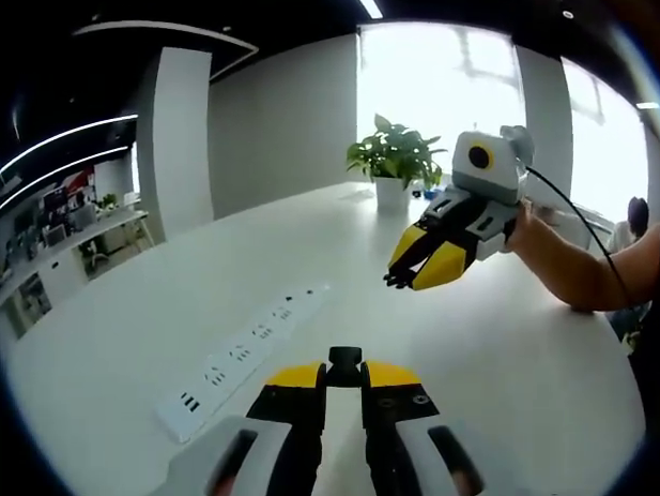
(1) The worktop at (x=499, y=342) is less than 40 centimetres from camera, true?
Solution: Yes
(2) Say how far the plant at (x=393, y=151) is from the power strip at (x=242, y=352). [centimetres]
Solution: 75.3 centimetres
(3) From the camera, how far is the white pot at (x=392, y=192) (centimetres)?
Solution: 79.2 centimetres
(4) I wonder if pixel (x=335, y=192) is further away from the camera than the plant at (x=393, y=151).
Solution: Yes
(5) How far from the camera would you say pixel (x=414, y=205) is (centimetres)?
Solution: 95.1 centimetres
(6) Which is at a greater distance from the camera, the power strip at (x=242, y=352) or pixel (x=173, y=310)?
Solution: Pixel (x=173, y=310)
